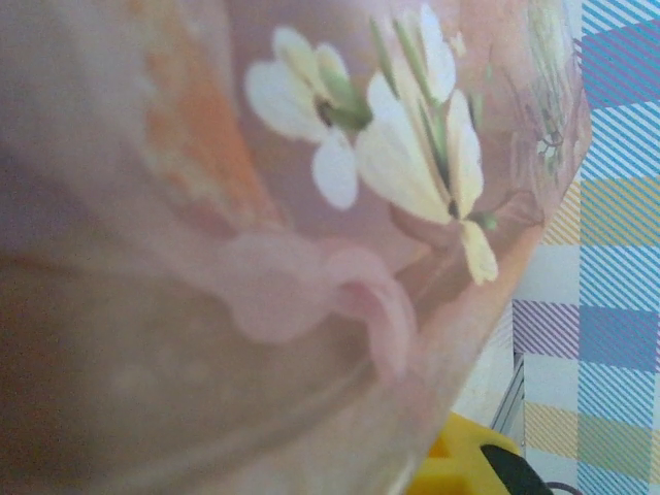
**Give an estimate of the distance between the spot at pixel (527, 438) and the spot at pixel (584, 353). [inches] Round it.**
7 in

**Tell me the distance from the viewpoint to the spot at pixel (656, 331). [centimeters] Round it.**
53 cm

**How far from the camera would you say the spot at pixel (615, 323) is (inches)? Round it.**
22 in

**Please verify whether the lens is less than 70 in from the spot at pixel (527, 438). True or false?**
true

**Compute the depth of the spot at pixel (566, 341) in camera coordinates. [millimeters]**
595 mm

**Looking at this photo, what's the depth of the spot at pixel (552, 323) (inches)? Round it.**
24 in

